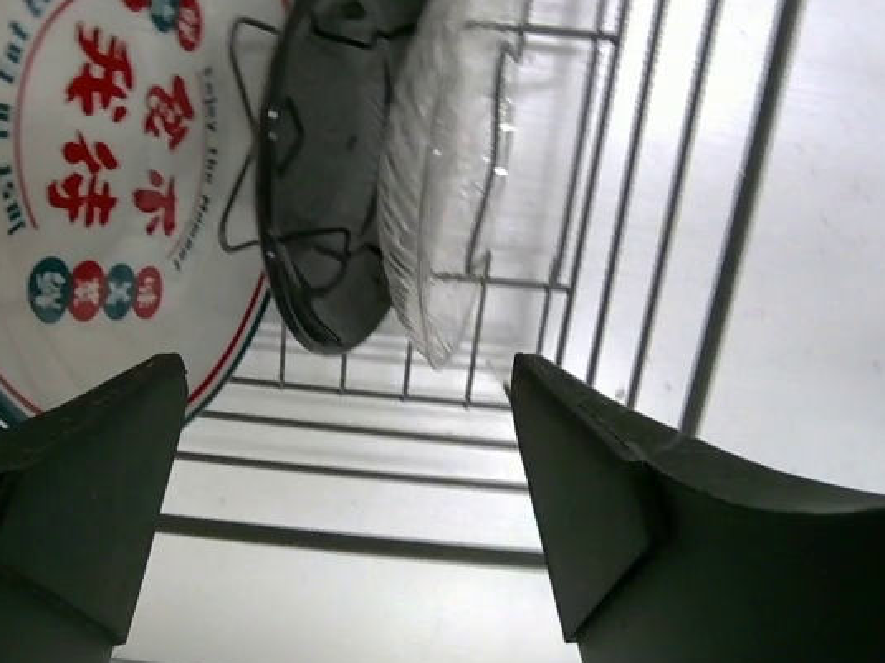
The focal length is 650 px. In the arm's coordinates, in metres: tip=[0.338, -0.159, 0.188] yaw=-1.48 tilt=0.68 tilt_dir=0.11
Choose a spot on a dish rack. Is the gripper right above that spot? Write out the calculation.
Dish rack: at (761, 139)
Spot straight below the gripper: (356, 291)
Gap right in the picture ≈ 0.185 m
Gap up in the picture ≈ 0.056 m
Picture right, in the arm's axes = (cos(yaw), sin(yaw)) = (cos(-1.48), sin(-1.48)) = (0.091, -0.996)
Picture up, in the arm's axes = (-sin(yaw), cos(yaw)) = (0.996, 0.091)
Move = gap right × picture right + gap up × picture up = 0.185 × (0.091, -0.996) + 0.056 × (0.996, 0.091) = (0.073, -0.179) m
New position = tip + move = (0.338, -0.159) + (0.073, -0.179) = (0.411, -0.338) m
Distance to move = √(0.073² + (-0.179)²) = 0.193 m
Lined up (within 0.02 m)? 0.193 ≥ 0.02, so no
